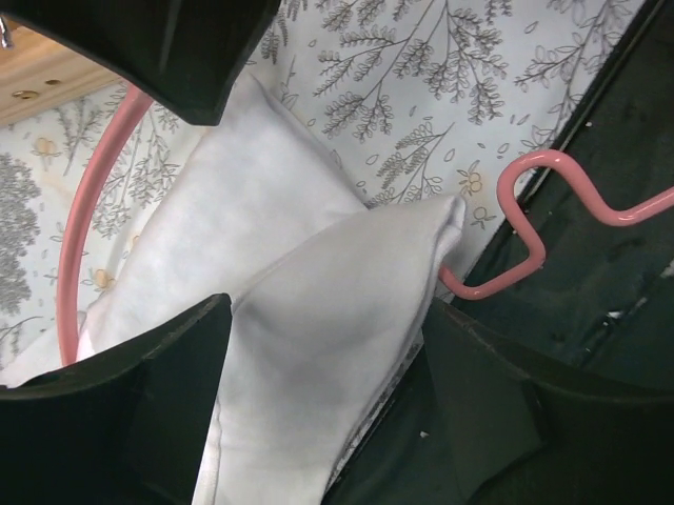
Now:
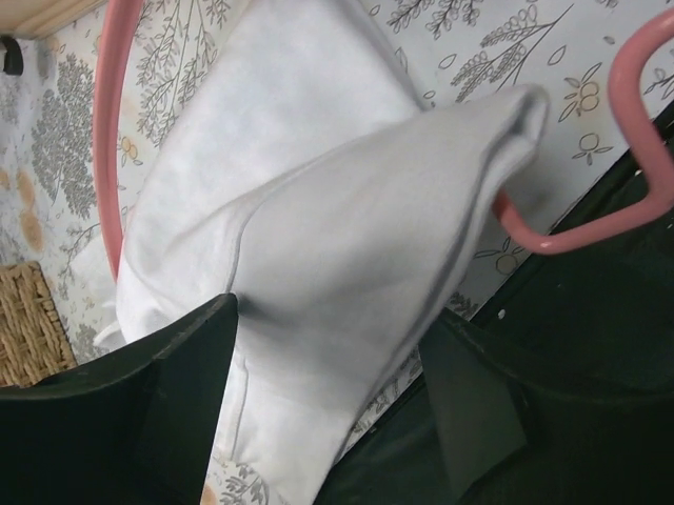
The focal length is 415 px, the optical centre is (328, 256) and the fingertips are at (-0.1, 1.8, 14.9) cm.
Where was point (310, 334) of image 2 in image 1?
[296, 392]
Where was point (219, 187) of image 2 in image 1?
[194, 278]
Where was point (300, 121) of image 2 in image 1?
[264, 217]
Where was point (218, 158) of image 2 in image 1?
[192, 253]
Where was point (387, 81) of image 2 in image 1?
[331, 181]
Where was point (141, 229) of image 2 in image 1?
[120, 323]
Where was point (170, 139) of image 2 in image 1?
[143, 238]
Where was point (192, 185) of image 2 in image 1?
[168, 278]
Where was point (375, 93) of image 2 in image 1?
[323, 190]
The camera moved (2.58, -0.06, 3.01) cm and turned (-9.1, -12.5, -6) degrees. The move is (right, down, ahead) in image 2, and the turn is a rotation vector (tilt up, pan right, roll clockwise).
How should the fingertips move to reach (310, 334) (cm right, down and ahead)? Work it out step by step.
In image 1: (296, 392)
Lens distortion: small
Corrected for the turn = (296, 392) rotated by (9.1, 12.5, 6) degrees = (376, 323)
Disparity in x = 376 − 310 = 66 px
Pixels from centre = 376 − 328 = 48 px
Depth = (focal length × move right − pixels from centre × move ahead) / disparity = (415 × 2.58 − 48 × 3.01) / 66 = (1070.7 − 144.48) / 66 = 926.22 / 66 = 14.0 cm
Right of the camera = (x − centre x) × depth / focal length = (310 − 328) × 14.0 / 415 = -0.6 cm
Down from the camera = (y − centre y) × depth / focal length = (334 − 256) × 14.0 / 415 = 2.6 cm
Offset = (right, down, depth) − fingertips = (-0.6, 2.6, 14.0) − (-0.1, 1.8, 14.9) = (-0.5, 0.8, -0.9) cm
Between the fingers? yes
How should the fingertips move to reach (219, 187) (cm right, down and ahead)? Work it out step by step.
In image 1: (194, 278)
Lens distortion: small
Corrected for the turn = (194, 278) rotated by (9.1, 12.5, 6) degrees = (290, 203)
Disparity in x = 290 − 219 = 71 px
Pixels from centre = 290 − 328 = -38 px
Depth = (focal length × move right − pixels from centre × move ahead) / disparity = (415 × 2.58 − (-38) × 3.01) / 71 = (1070.7 − (-114.38)) / 71 = 1185.08 / 71 = 16.7 cm
Right of the camera = (x − centre x) × depth / focal length = (219 − 328) × 16.7 / 415 = -4.4 cm
Down from the camera = (y − centre y) × depth / focal length = (187 − 256) × 16.7 / 415 = -2.8 cm
Offset = (right, down, depth) − fingertips = (-4.4, -2.8, 16.7) − (-0.1, 1.8, 14.9) = (-4.3, -4.6, 1.8) cm
Between the fingers? no
